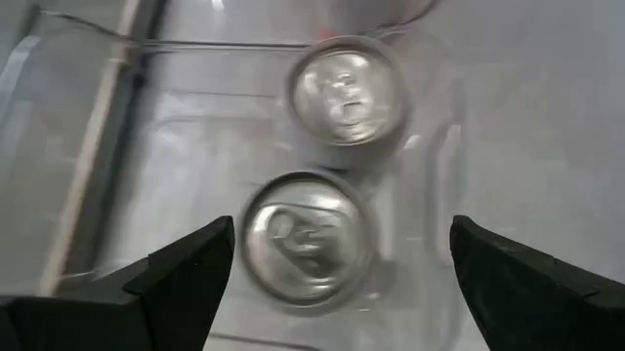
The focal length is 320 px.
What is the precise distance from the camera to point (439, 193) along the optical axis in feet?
0.845

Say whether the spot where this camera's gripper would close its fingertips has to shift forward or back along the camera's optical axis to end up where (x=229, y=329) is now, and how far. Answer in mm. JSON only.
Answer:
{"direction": "forward", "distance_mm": 135}

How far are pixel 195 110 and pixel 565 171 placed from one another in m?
0.322

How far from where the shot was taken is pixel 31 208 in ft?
0.891

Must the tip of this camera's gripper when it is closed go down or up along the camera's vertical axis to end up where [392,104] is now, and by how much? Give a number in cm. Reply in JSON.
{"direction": "up", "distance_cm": 5.4}

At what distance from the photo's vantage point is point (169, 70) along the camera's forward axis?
1.007 ft

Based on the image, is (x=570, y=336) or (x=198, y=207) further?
(x=198, y=207)

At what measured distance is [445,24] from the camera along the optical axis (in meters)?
0.295

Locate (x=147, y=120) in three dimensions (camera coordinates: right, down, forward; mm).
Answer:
(-157, -54, 295)

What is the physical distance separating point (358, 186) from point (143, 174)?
0.629 ft

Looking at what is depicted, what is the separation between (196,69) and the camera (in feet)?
1.001

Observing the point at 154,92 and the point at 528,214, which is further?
the point at 154,92

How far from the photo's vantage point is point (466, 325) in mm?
232

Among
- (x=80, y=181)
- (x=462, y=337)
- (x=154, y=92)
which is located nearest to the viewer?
(x=462, y=337)

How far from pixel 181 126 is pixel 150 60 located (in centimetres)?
8.1

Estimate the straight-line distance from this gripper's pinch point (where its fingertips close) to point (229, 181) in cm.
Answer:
18.5

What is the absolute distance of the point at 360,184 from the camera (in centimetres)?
26.4

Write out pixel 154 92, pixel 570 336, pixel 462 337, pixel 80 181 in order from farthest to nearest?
pixel 154 92 > pixel 80 181 > pixel 462 337 > pixel 570 336

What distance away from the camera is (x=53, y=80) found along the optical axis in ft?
1.014

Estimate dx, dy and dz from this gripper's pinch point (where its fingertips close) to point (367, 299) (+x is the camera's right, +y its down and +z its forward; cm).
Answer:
(3.1, 7.4, 13.2)

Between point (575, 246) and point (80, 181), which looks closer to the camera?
point (575, 246)

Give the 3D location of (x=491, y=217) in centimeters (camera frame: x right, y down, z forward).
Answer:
(14.1, 3.2, 24.9)

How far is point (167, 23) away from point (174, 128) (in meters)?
0.118

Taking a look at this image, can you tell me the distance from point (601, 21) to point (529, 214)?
194mm

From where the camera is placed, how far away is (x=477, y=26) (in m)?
0.292

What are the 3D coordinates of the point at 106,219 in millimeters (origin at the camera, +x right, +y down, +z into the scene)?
(-181, 36, 273)

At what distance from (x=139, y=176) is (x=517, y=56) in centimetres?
35.7
